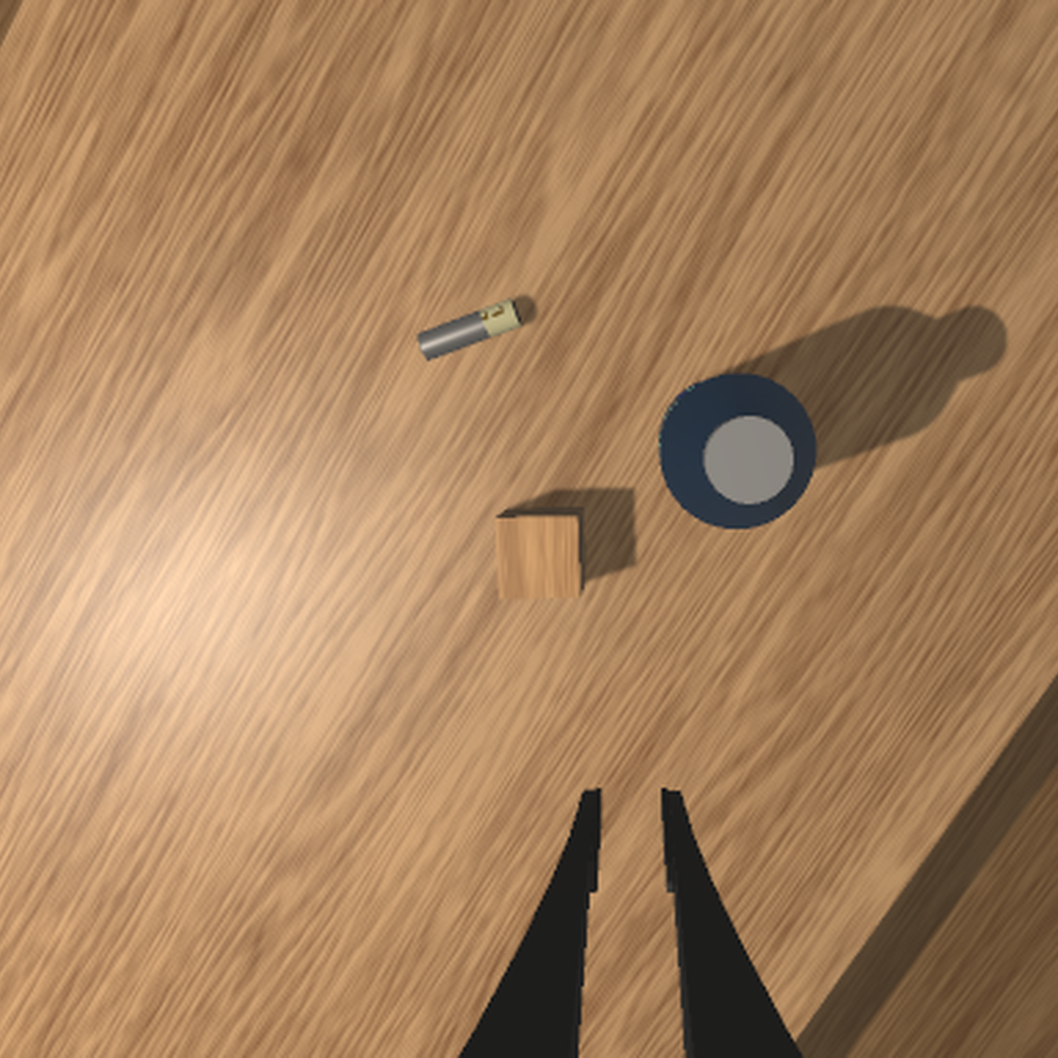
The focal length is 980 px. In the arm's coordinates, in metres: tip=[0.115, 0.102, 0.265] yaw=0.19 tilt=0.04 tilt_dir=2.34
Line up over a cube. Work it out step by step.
Cube: pixel (541, 552)
Where the gripper would land: (647, 530)
Offset right in the picture ~ -0.050 m
Offset up in the picture ~ -0.006 m
Picture right, in the arm's axes = (cos(yaw), sin(yaw)) = (cos(0.19), sin(0.19)) = (0.982, 0.189)
Picture up, in the arm's axes = (-sin(yaw), cos(yaw)) = (-0.189, 0.982)
Move = offset right * picture right + offset up * picture up = -0.050 * (0.982, 0.189) + (-0.006) * (-0.189, 0.982) = (-0.048, -0.015) m
New position = tip + move = (0.115, 0.102) + (-0.048, -0.015) = (0.067, 0.087) m
Length of the move = sqrt((-0.048)**2 + (-0.015)**2) = 0.050 m
Lined up already (within 0.02 m)? 0.050 >= 0.02, so no
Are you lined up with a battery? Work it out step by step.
Battery: pixel (469, 329)
Where the gripper would land: (647, 530)
Offset right in the picture ~ -0.087 m
Offset up in the picture ~ 0.099 m
Picture right, in the arm's axes = (cos(yaw), sin(yaw)) = (cos(0.19), sin(0.19)) = (0.982, 0.189)
Picture up, in the arm's axes = (-sin(yaw), cos(yaw)) = (-0.189, 0.982)
Move = offset right * picture right + offset up * picture up = -0.087 * (0.982, 0.189) + 0.099 * (-0.189, 0.982) = (-0.104, 0.081) m
New position = tip + move = (0.115, 0.102) + (-0.104, 0.081) = (0.011, 0.183) m
Length of the move = sqrt((-0.104)**2 + 0.081**2) = 0.132 m
Lined up (within 0.02 m)? 0.132 >= 0.02, so no
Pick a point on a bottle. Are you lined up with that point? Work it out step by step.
Bottle: pixel (737, 450)
Where the gripper would land: (647, 530)
Offset right in the picture ~ 0.032 m
Offset up in the picture ~ 0.050 m
Picture right, in the arm's axes = (cos(yaw), sin(yaw)) = (cos(0.19), sin(0.19)) = (0.982, 0.189)
Picture up, in the arm's axes = (-sin(yaw), cos(yaw)) = (-0.189, 0.982)
Move = offset right * picture right + offset up * picture up = 0.032 * (0.982, 0.189) + 0.050 * (-0.189, 0.982) = (0.022, 0.055) m
New position = tip + move = (0.115, 0.102) + (0.022, 0.055) = (0.137, 0.157) m
Length of the move = sqrt(0.022**2 + 0.055**2) = 0.059 m
Lined up (within 0.02 m)? 0.059 >= 0.02, so no
